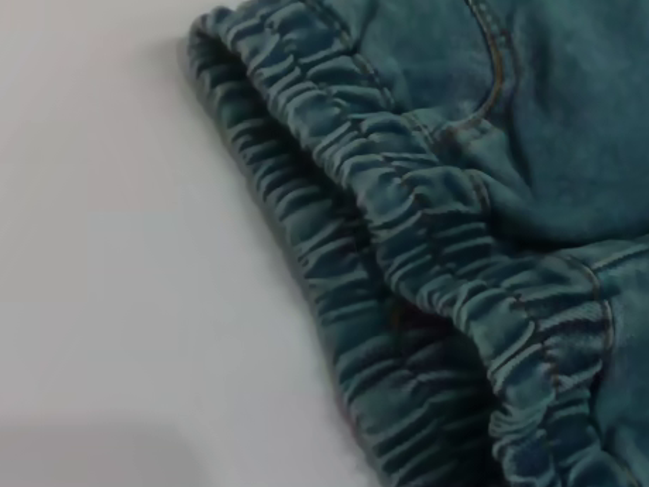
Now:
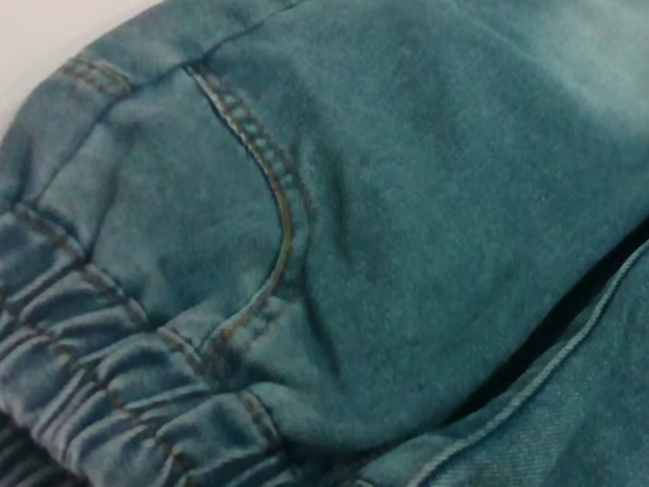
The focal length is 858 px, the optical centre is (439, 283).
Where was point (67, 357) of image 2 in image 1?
[339, 110]
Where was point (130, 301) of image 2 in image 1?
[384, 88]
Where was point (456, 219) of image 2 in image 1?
[635, 102]
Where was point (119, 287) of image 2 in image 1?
[376, 76]
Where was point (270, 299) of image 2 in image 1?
[482, 120]
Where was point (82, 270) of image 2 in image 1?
[351, 56]
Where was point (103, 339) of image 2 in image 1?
[363, 108]
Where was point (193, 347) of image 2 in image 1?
[428, 132]
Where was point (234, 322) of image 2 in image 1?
[458, 125]
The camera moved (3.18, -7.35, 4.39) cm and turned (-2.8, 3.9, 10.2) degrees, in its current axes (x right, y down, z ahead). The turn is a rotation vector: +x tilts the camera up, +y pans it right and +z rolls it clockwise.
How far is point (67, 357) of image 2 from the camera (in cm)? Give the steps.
Match in image 1: (339, 110)
Lens distortion: small
With the camera's turn undone = (339, 110) rotated by (2.8, -3.9, -10.2) degrees = (244, 90)
Parallax in y = 90 - 357 = -267 px
Pixels from centre = 90 - 283 = -193 px
Depth = (focal length × move down - pixels from centre × move ahead) / parallax = (858 × (-7.35) - (-193) × 4.39) / (-267) = (-6306.3 - (-847.27)) / (-267) = -5459.03 / (-267) = 20.4 cm
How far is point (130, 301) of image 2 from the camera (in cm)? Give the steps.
Match in image 1: (384, 88)
Lens distortion: small
With the camera's turn undone = (384, 88) rotated by (2.8, -3.9, -10.2) degrees = (286, 60)
Parallax in y = 60 - 301 = -241 px
Pixels from centre = 60 - 283 = -223 px
Depth = (focal length × move down - pixels from centre × move ahead) / parallax = (858 × (-7.35) - (-223) × 4.39) / (-241) = (-6306.3 - (-978.97)) / (-241) = -5327.33 / (-241) = 22.1 cm
